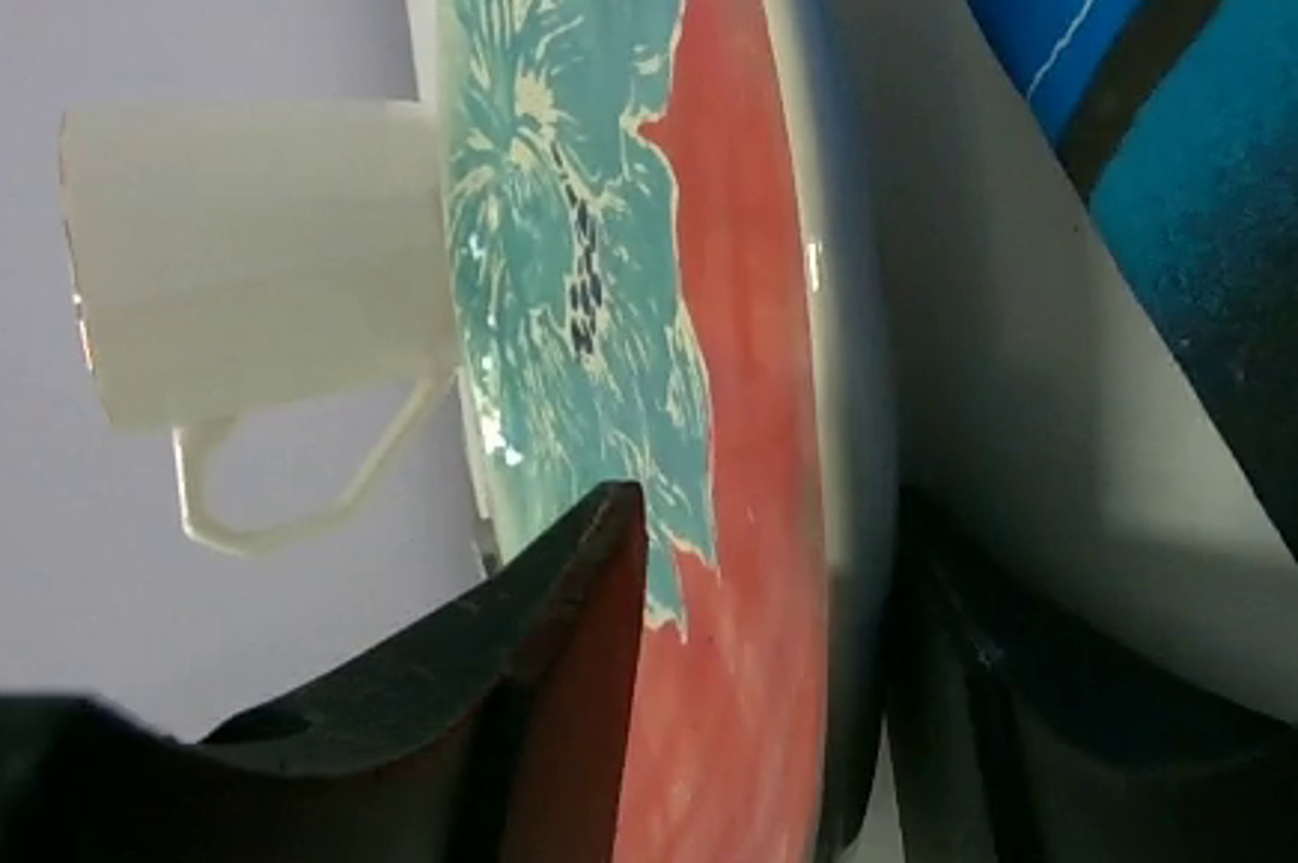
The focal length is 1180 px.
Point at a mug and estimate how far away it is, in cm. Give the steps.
Position in the image: (254, 245)
Opposite edges: (82, 337), (453, 309)
Size in pixels = √((453 - 82)² + (337 - 309)²) = 372 px
Actual size ≈ 8.6 cm
Distance = focal length × actual size / size in pixels = 1180 × 8.6 / 372 = 27.3 cm
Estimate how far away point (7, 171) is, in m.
0.50
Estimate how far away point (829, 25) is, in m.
0.10
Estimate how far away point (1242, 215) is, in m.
0.09
